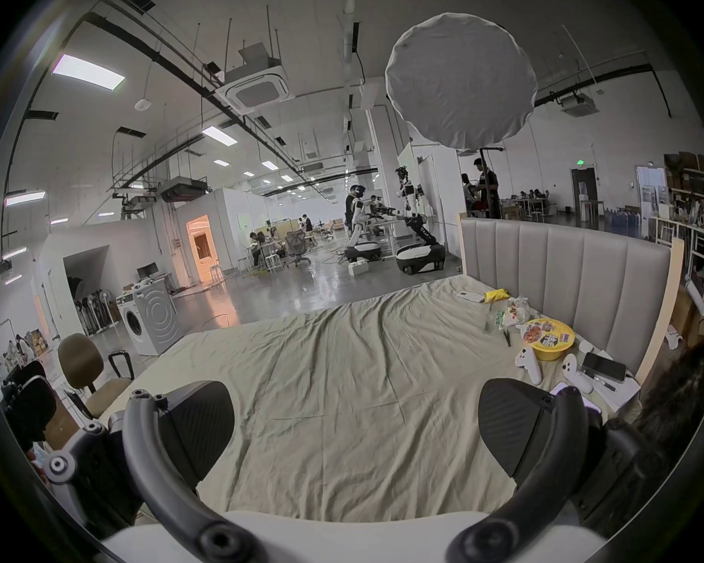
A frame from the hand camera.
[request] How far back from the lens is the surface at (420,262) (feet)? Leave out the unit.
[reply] 9.5
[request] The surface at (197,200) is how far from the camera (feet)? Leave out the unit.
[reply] 20.2
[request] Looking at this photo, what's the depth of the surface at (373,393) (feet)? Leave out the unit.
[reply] 1.9
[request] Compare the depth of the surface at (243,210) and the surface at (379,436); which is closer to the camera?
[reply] surface at (379,436)
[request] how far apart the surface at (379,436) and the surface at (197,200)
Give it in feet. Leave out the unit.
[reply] 28.1
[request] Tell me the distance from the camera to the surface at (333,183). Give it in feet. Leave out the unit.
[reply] 23.5
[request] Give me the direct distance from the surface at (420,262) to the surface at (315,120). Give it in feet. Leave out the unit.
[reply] 22.6
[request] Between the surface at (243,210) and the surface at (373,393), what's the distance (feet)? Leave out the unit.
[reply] 26.6
